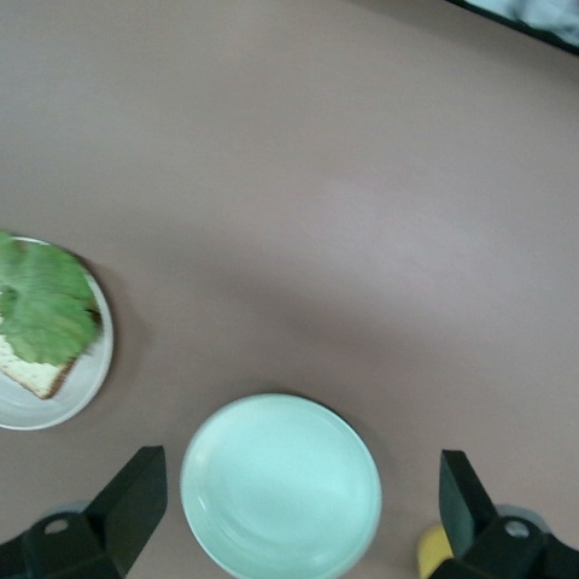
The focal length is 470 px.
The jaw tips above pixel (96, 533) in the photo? Yes.
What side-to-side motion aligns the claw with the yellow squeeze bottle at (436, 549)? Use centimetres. Centering the tool tip on the yellow squeeze bottle at (436, 549) calls for a sideways translation of 11.0 cm right.
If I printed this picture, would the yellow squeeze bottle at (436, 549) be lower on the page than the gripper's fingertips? Yes.
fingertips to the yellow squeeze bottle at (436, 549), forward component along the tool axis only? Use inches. Only counting the approach direction, the yellow squeeze bottle at (436, 549) is forward of the fingertip plane by 10.6 in.
